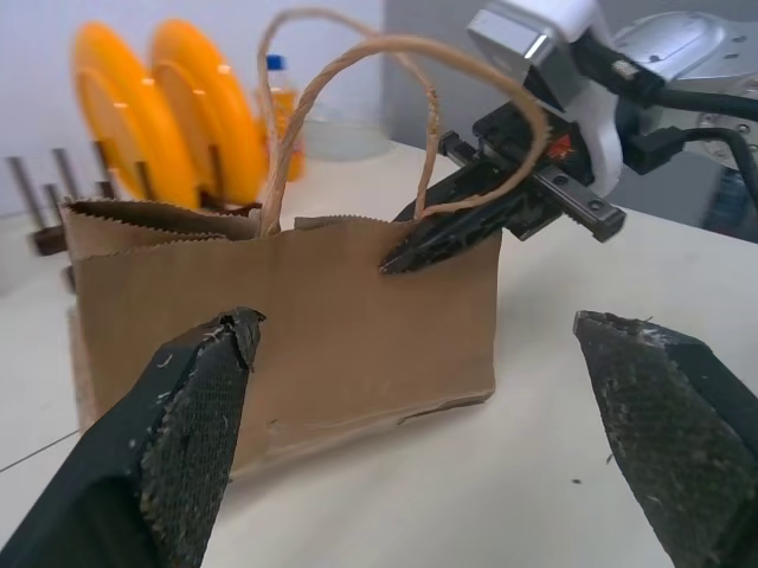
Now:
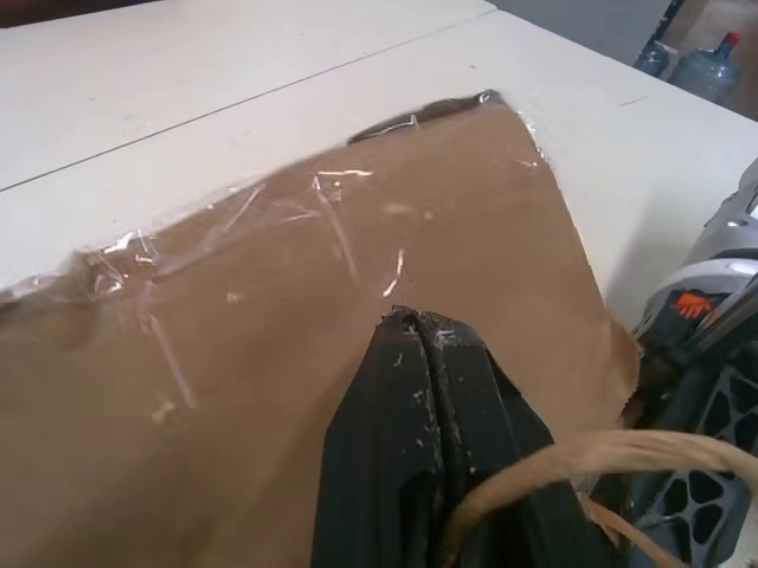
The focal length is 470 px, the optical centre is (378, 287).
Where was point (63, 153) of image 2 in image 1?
hidden
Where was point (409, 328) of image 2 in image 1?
on the gripper
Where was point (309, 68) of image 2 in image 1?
hidden
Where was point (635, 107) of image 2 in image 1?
[680, 270]
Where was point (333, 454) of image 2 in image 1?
on the gripper
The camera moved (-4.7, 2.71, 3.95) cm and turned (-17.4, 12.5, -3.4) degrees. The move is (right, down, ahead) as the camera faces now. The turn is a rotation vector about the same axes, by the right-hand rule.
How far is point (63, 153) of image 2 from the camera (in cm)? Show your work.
Same point in image 1: hidden, so can't triangulate
Depth by eye ≈ 24.4 cm
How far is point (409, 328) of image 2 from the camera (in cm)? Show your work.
Same point in image 1: it moves with the camera, so can't triangulate
Depth by eye ≈ 8.3 cm
